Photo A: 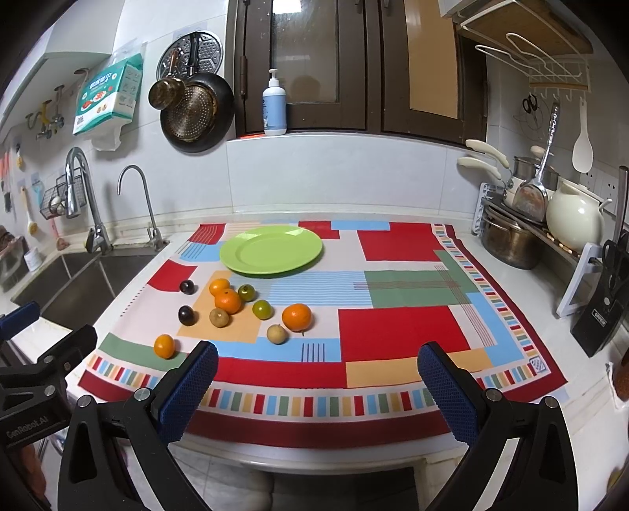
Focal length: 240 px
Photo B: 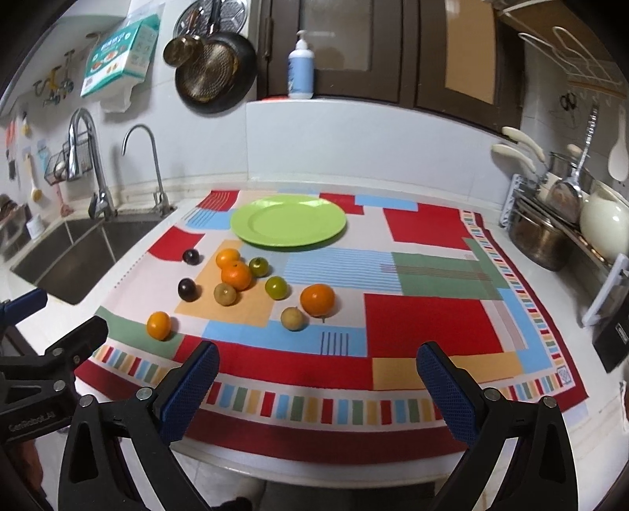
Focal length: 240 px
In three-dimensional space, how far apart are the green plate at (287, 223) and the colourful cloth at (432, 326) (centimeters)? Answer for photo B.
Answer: 31.6
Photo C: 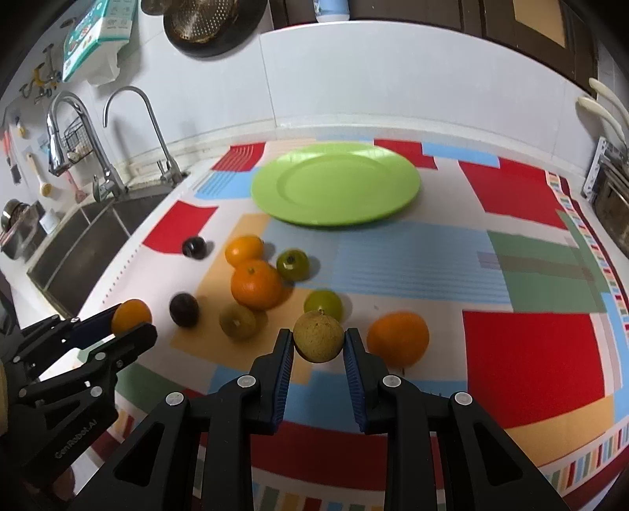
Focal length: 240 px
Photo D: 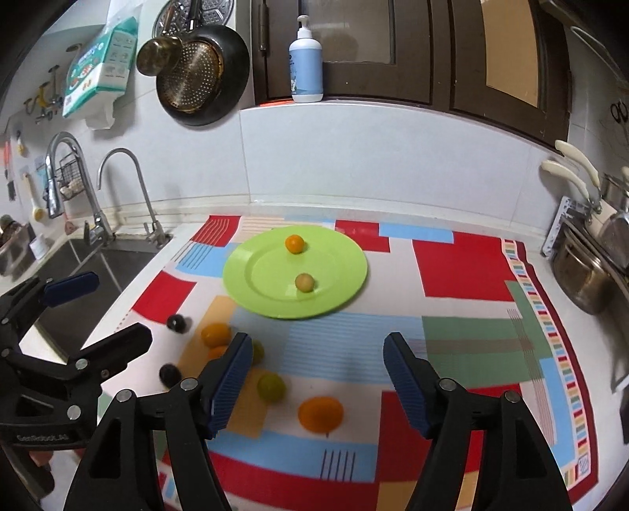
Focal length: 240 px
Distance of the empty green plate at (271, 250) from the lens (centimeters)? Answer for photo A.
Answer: 51.7
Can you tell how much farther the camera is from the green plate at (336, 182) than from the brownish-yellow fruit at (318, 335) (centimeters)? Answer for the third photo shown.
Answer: 19.5
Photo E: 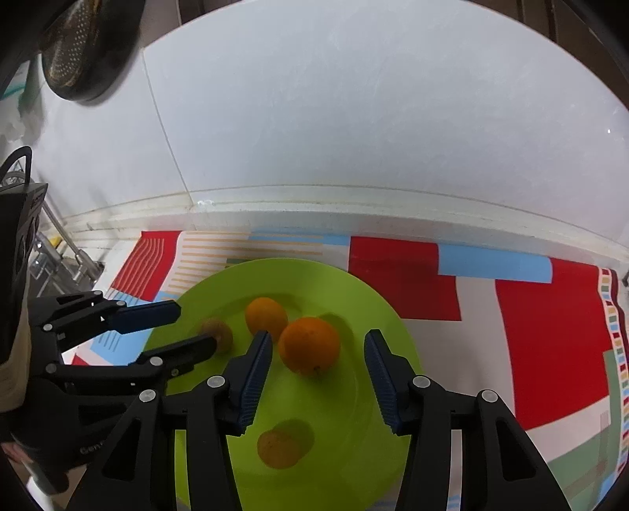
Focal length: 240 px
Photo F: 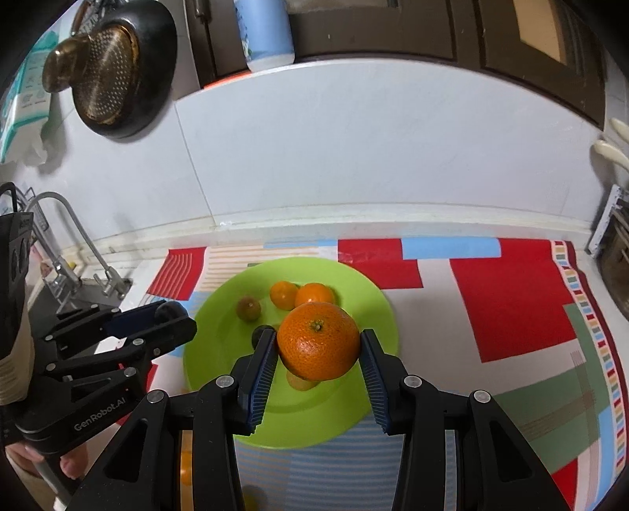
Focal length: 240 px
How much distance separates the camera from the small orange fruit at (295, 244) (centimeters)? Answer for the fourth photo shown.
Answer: 38.9
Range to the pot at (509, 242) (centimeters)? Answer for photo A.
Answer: 45.5
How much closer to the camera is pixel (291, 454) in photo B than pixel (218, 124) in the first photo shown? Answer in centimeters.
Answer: 32.4
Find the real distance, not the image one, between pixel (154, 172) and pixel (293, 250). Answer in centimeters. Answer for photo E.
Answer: 19.8
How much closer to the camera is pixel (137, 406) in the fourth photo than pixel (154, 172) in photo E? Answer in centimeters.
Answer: 16.8
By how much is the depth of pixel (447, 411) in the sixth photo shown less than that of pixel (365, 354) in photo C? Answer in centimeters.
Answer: 3.0
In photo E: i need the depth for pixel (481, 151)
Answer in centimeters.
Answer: 15.1
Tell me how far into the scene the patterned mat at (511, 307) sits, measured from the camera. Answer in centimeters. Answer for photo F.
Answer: 22.0
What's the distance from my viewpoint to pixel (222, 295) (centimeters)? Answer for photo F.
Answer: 27.0
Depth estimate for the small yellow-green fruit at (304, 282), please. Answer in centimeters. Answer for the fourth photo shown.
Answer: 32.3
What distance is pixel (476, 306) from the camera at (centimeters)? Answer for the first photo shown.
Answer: 35.5
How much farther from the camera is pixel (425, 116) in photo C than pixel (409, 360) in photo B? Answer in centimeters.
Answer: 10.1
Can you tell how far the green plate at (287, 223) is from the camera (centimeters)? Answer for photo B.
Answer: 45.6
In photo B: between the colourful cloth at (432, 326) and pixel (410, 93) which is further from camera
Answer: pixel (410, 93)
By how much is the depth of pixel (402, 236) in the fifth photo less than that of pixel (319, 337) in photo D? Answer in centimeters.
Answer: 6.0
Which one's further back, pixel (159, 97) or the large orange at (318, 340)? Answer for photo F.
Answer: pixel (159, 97)
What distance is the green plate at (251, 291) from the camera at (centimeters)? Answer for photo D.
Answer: 32.5
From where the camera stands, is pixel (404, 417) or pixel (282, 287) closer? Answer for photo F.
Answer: pixel (404, 417)
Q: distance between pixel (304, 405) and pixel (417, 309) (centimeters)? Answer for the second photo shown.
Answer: 18.7
